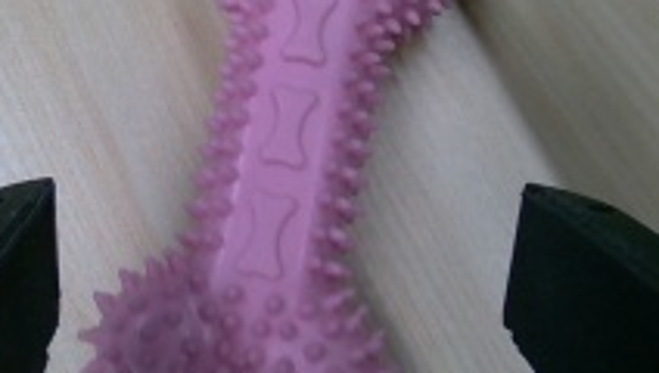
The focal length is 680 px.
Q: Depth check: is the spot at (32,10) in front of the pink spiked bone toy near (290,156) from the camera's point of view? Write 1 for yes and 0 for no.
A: 0
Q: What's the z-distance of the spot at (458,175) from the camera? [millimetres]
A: Roughly 157 mm.
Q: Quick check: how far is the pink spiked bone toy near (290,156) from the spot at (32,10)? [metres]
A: Roughly 0.082 m.
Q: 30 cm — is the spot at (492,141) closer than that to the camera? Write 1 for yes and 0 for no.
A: 1
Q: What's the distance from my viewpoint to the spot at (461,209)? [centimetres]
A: Roughly 15.6 cm.
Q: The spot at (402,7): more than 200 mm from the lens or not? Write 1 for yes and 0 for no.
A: 0
